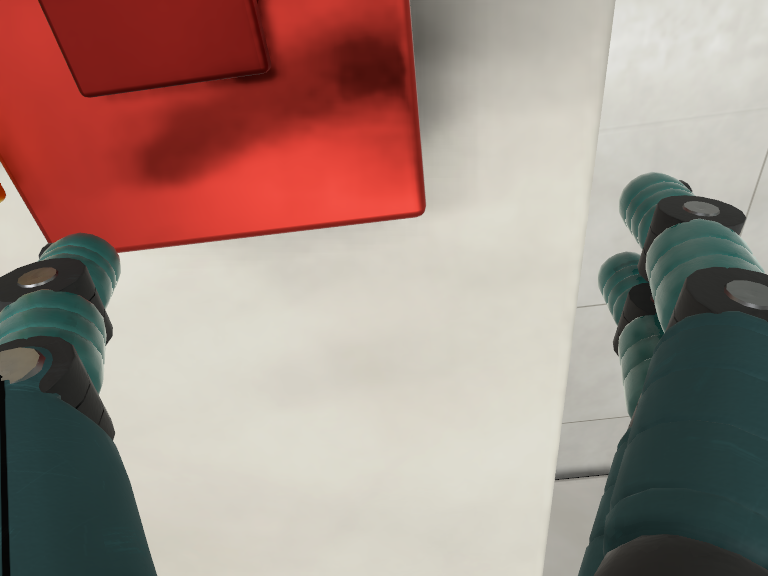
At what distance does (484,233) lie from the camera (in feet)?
0.797

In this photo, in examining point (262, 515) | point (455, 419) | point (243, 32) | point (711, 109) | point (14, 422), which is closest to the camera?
point (14, 422)

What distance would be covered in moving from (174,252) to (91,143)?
0.322 ft

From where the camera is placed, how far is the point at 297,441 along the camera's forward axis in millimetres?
329

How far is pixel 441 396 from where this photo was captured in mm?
308

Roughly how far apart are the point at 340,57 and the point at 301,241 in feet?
0.384

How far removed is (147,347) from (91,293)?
0.625 ft

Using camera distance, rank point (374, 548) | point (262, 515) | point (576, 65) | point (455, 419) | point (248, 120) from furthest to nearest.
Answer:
point (374, 548)
point (262, 515)
point (455, 419)
point (576, 65)
point (248, 120)

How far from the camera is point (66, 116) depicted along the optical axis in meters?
0.146

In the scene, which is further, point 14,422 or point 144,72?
point 144,72

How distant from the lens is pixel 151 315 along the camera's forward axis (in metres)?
0.265

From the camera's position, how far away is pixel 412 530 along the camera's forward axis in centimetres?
39.5

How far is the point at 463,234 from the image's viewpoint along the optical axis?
9.56 inches

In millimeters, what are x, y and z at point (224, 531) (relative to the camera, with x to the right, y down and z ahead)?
(-132, 201, 388)

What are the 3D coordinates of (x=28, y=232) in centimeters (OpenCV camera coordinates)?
(-17.8, -2.8, 23.5)

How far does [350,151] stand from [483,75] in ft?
0.280

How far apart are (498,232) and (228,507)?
0.299 m

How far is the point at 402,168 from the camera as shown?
15.7cm

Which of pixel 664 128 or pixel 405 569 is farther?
pixel 664 128

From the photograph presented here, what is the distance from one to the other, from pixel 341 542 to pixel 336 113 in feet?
1.229

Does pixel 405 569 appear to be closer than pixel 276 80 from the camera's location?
No

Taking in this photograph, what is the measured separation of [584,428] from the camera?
5.376 ft

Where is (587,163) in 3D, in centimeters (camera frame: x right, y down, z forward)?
(9.8, -6.0, 22.5)
